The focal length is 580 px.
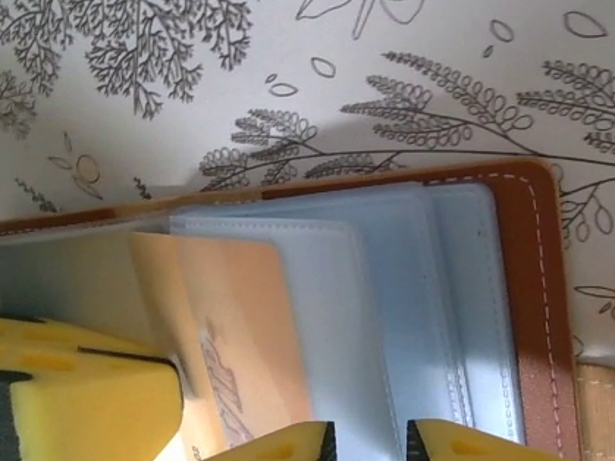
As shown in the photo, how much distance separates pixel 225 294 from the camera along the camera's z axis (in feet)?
0.410

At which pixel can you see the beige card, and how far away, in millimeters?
(222, 316), 127 millimeters

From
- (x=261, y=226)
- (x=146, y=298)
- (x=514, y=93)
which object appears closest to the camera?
(x=514, y=93)

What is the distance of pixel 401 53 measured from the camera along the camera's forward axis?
104mm

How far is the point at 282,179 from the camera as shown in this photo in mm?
124

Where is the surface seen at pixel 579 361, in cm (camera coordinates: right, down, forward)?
(5.1, 2.5, 10.4)

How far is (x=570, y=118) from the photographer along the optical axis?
0.305 ft

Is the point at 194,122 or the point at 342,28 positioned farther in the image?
the point at 194,122

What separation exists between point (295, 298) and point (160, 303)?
1.57 inches

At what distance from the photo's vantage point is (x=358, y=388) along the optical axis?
115 mm

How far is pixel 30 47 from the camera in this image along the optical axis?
0.147 metres

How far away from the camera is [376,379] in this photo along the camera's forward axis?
0.113 meters

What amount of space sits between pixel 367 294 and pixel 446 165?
0.029 metres

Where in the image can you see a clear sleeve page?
(369, 316)

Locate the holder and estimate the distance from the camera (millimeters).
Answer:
(545, 301), 101 millimeters

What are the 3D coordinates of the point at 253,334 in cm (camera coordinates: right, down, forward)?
(-1.1, 2.2, 12.4)

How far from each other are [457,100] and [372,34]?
0.066 feet

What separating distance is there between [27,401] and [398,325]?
6.6 cm

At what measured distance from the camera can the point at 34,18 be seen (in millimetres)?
144

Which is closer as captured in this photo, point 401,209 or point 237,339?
point 401,209
